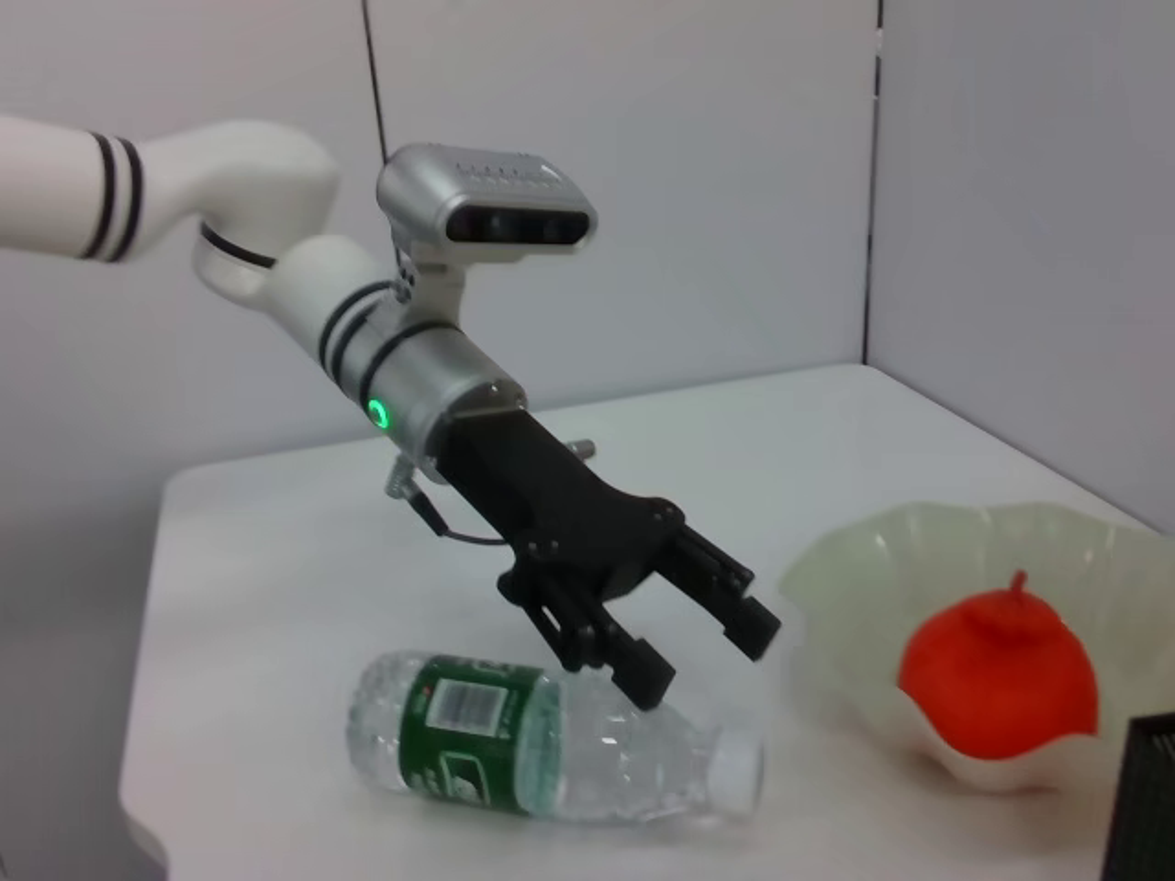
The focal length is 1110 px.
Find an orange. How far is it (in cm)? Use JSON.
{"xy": [1001, 669], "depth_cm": 47.5}
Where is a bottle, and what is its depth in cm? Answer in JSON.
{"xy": [533, 742], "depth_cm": 46.1}
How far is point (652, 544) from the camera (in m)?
0.444
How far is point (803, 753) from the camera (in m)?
0.514
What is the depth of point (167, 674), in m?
0.603
